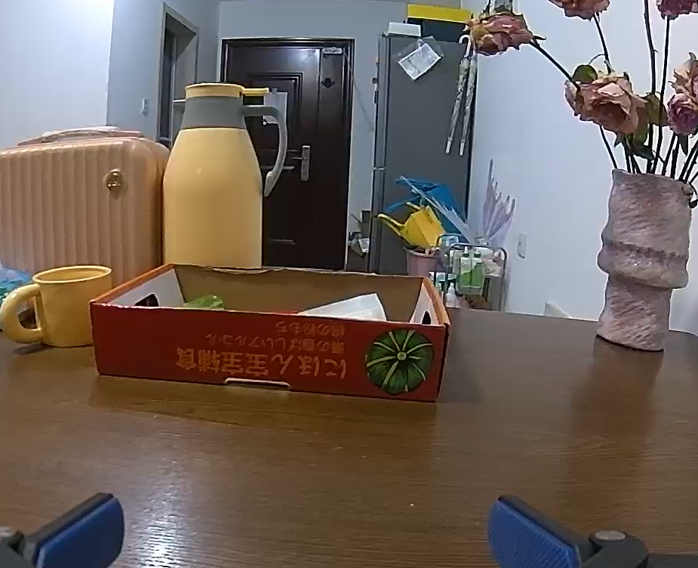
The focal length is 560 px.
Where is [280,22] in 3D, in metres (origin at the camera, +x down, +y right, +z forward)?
(-2.353, -0.564, 4.612)

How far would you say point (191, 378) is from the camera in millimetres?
493

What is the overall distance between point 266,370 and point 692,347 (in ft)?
2.132

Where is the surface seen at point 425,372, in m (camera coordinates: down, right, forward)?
(0.076, 0.067, 0.480)

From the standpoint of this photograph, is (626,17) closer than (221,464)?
No

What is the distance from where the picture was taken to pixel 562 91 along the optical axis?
5.476 ft

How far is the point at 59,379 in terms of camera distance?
480mm

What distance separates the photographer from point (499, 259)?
7.352 feet

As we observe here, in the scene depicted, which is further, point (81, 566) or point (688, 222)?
point (688, 222)

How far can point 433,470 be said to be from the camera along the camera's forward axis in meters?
0.370

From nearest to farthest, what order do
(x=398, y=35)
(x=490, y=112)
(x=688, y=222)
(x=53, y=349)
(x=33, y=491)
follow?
1. (x=33, y=491)
2. (x=53, y=349)
3. (x=688, y=222)
4. (x=490, y=112)
5. (x=398, y=35)

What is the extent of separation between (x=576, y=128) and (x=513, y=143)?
72.3 centimetres

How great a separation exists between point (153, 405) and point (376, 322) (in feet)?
0.658

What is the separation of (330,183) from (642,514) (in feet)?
15.166

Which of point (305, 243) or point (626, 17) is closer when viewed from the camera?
point (626, 17)

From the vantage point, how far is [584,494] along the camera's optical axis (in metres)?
0.346

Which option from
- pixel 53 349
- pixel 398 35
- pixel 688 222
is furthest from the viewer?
pixel 398 35

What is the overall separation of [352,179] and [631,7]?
12.341ft

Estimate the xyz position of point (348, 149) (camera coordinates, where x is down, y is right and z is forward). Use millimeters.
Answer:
(-1165, 3, 4764)

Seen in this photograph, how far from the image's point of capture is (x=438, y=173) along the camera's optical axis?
323.7 cm

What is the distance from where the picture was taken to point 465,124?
124.87 inches

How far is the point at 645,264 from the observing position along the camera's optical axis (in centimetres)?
67.9

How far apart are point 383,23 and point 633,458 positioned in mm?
4822
